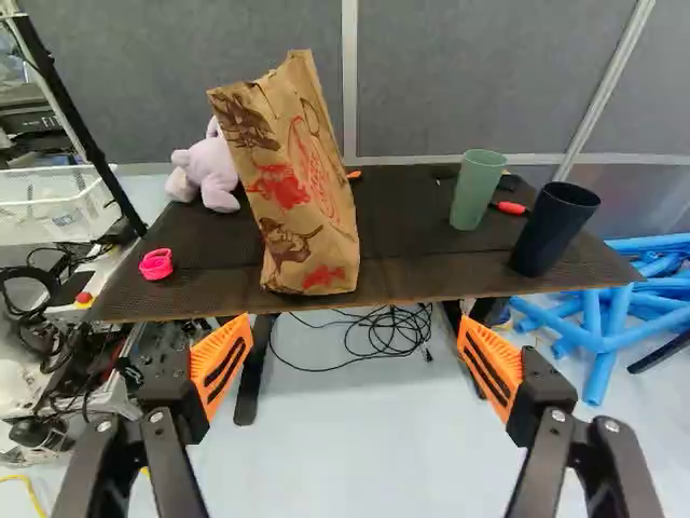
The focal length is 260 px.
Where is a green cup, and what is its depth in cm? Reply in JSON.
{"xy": [477, 189], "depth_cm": 55.6}
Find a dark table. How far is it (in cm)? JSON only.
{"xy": [404, 254], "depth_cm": 57.0}
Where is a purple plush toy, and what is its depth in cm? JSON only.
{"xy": [209, 169], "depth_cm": 63.4}
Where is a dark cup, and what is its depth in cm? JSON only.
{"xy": [554, 228], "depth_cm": 45.4}
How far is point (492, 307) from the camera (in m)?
0.928
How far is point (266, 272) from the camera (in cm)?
45.8
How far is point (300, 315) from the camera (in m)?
1.244
